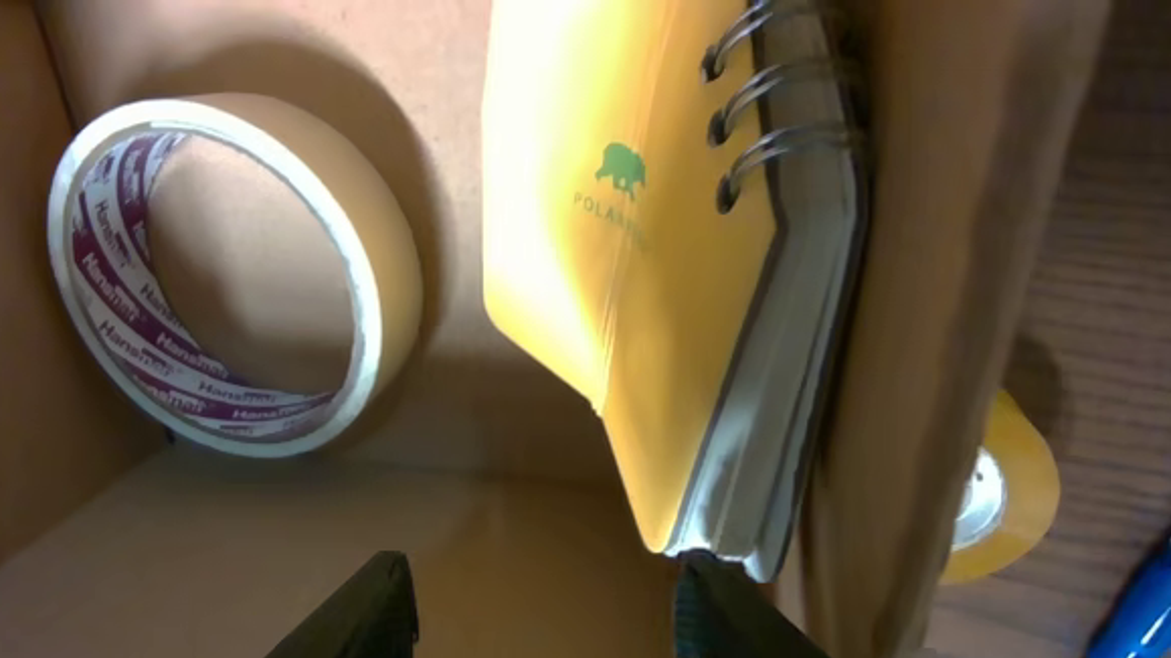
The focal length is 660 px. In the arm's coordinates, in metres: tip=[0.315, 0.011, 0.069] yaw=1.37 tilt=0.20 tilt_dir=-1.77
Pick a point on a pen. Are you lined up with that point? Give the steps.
Pen: at (1151, 618)
Where the gripper would land: (607, 363)
Gap right in the picture ≈ 0.137 m
Gap up in the picture ≈ -0.051 m
Picture right, in the arm's axes = (cos(yaw), sin(yaw)) = (cos(1.37), sin(1.37)) = (0.199, 0.980)
Picture up, in the arm's axes = (-sin(yaw), cos(yaw)) = (-0.980, 0.199)
Move = gap right × picture right + gap up × picture up = 0.137 × (0.199, 0.980) + (-0.051) × (-0.980, 0.199) = (0.077, 0.124) m
Target = tip + move = (0.315, 0.011) + (0.077, 0.124) = (0.392, 0.135) m
Distance to move = √(0.077² + 0.124²) = 0.146 m
Lined up (within 0.02 m)? 0.146 ≥ 0.02, so no
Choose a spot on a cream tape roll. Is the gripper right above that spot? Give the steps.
Cream tape roll: at (245, 418)
Where the gripper would land: (607, 363)
Gap right in the picture ≈ -0.098 m
Gap up in the picture ≈ -0.019 m
Picture right, in the arm's axes = (cos(yaw), sin(yaw)) = (cos(1.37), sin(1.37)) = (0.199, 0.980)
Picture up, in the arm's axes = (-sin(yaw), cos(yaw)) = (-0.980, 0.199)
Move = gap right × picture right + gap up × picture up = -0.098 × (0.199, 0.980) + (-0.019) × (-0.980, 0.199) = (-0.001, -0.100) m
Target = tip + move = (0.315, 0.011) + (-0.001, -0.100) = (0.314, -0.089) m
Distance to move = √((-0.001)² + (-0.100)²) = 0.100 m
Lined up (within 0.02 m)? 0.100 ≥ 0.02, so no
